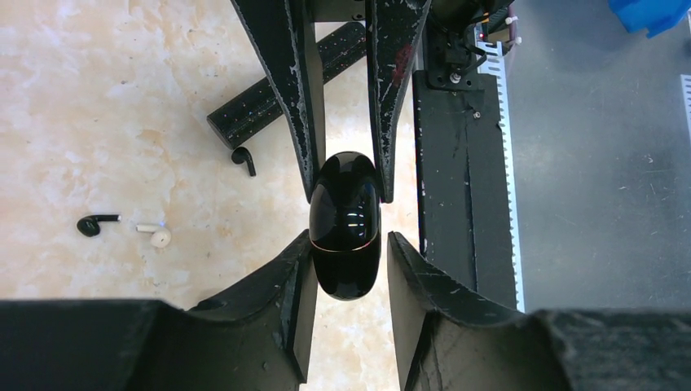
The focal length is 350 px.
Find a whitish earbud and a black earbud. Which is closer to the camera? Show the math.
Whitish earbud: at (161, 236), depth ~ 31.3 cm
Black earbud: at (240, 156), depth ~ 34.5 cm
Depths: 31.3 < 34.5
Answer: whitish earbud
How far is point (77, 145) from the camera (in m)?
0.314
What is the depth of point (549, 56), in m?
0.489
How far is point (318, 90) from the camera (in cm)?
12.4
